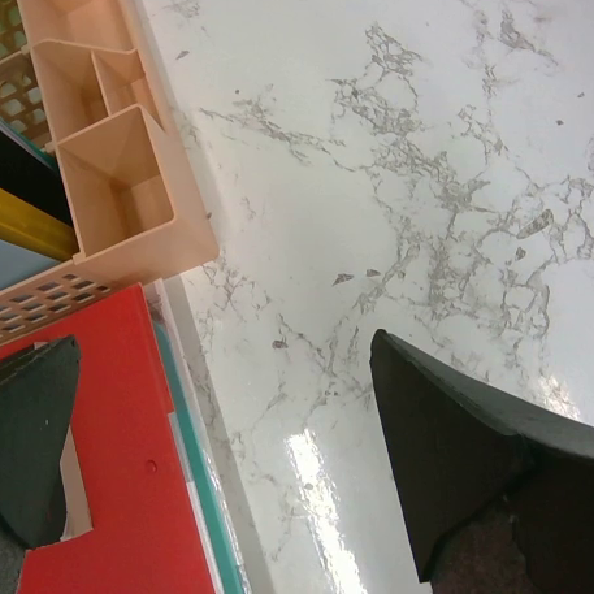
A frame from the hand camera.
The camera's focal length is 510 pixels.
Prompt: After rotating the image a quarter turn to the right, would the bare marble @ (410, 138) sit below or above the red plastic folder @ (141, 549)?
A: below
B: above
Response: A

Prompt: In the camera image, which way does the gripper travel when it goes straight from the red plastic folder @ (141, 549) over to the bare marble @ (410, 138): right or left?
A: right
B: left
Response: A

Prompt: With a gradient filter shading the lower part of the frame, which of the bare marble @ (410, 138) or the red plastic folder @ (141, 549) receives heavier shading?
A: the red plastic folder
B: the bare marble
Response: A

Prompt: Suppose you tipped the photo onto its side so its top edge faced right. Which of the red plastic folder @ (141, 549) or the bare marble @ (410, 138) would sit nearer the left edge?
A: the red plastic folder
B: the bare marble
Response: A

